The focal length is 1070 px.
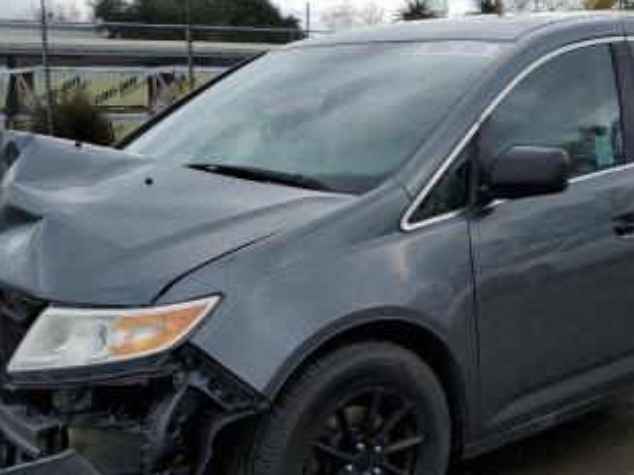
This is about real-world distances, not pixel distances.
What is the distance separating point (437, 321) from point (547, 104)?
1.06m

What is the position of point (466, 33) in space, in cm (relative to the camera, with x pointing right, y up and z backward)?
(58, 79, -424)

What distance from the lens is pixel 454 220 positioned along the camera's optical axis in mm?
3589

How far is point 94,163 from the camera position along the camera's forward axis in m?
3.94

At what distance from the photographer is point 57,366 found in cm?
304

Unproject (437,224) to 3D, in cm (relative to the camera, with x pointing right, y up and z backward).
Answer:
(40, 4, -354)

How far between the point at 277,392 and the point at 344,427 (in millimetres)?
368

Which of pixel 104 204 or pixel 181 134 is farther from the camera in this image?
pixel 181 134

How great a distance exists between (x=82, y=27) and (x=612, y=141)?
34.2 meters

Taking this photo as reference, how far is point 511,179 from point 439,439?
0.90m

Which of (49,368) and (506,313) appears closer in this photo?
(49,368)

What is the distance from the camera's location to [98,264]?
10.4 feet

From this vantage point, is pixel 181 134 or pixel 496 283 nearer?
pixel 496 283

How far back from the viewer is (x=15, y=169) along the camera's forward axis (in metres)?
3.92

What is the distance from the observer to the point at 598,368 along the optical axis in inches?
162

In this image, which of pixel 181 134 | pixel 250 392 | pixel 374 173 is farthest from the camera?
pixel 181 134

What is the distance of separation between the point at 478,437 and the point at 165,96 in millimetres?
18704

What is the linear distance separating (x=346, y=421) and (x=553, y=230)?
3.60 feet

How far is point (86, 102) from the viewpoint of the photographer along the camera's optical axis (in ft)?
62.0

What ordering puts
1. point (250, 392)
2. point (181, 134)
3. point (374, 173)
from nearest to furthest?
point (250, 392) → point (374, 173) → point (181, 134)

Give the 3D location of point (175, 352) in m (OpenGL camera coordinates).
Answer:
(-0.40, -0.32, -2.98)

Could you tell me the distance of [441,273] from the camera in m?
3.49

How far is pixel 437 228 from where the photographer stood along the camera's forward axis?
354cm
